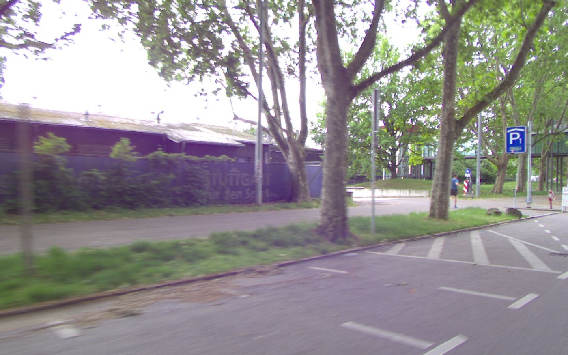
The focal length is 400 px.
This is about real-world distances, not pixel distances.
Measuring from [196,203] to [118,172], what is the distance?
3435 millimetres

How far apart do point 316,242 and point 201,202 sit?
796cm

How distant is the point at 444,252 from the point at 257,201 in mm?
9942

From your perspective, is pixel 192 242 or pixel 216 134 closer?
pixel 192 242

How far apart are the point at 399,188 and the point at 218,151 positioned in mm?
19501

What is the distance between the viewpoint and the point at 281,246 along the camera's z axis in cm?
974

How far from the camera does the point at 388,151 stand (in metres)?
41.5

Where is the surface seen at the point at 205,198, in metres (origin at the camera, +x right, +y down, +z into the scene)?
(-3.47, 0.89, 17.48)

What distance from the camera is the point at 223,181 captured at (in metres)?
18.5

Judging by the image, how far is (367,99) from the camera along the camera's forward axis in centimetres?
4208

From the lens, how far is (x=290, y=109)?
66.6 ft

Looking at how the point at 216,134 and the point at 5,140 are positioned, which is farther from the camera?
the point at 216,134

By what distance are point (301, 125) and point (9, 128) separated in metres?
13.5

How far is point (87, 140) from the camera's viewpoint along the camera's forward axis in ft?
61.2

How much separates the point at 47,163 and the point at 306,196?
11919mm

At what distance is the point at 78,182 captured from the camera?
13796 millimetres

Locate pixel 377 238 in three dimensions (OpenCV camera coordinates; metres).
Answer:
(2.54, 1.63, 11.39)

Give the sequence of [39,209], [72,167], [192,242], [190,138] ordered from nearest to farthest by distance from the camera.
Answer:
1. [192,242]
2. [39,209]
3. [72,167]
4. [190,138]

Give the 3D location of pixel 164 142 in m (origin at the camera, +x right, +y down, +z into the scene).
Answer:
(-6.48, -1.85, 21.32)

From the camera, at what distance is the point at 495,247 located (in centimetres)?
1048

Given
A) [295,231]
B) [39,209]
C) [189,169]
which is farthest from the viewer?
[189,169]

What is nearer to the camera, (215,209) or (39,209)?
(39,209)

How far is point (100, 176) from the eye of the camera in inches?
564
